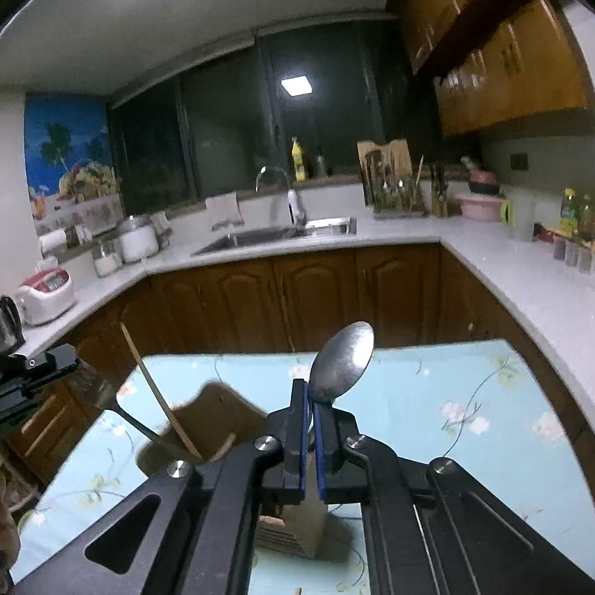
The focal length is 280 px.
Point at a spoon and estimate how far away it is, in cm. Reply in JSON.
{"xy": [341, 362], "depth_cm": 10.6}
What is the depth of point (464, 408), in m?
0.340
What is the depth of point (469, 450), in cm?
27.8
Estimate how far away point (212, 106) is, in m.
1.507
